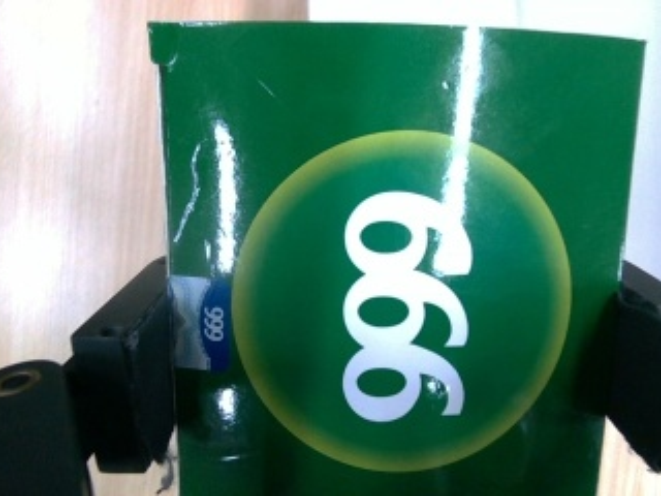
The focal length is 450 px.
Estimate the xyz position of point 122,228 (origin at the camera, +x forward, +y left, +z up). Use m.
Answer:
(0.301, 0.137, 0.013)

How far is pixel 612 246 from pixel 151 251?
0.283 meters

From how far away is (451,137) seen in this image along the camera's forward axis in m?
0.070

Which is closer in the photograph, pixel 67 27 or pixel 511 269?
pixel 511 269

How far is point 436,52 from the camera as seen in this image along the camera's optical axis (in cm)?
6.8

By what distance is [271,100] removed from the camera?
0.228 feet

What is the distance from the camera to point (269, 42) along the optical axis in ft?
0.223

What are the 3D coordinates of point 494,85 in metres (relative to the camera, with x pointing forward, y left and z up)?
(0.068, -0.025, 0.025)

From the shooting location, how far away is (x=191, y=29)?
6.8cm

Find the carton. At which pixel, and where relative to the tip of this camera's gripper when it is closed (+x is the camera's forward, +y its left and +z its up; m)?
(395,389), offset (-0.035, 0.002, -0.018)

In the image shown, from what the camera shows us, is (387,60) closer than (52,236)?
Yes

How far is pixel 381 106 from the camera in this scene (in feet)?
0.227

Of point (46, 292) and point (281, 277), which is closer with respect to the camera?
point (281, 277)

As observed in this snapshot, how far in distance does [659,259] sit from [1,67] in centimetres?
48.7

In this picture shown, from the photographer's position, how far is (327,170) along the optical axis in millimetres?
71

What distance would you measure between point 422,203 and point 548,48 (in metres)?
0.030

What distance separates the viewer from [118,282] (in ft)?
0.990

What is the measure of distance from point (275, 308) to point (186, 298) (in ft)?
0.050
